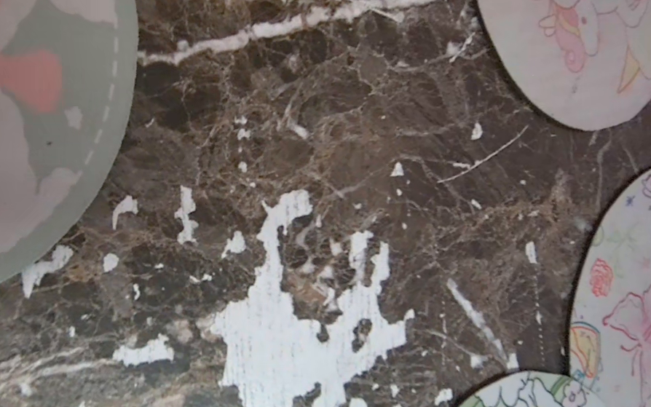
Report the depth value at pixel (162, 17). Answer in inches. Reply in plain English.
The depth of pixel (162, 17) is 6.9 inches.
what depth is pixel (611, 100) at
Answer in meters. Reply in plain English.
The depth of pixel (611, 100) is 0.336 meters.
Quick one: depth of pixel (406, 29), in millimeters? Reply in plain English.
The depth of pixel (406, 29) is 248 millimeters.
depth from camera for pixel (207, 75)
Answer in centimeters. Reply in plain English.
Along the camera's viewing axis, pixel (207, 75) is 18.7 centimeters out.
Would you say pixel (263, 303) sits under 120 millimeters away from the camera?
No
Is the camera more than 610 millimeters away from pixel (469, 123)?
No
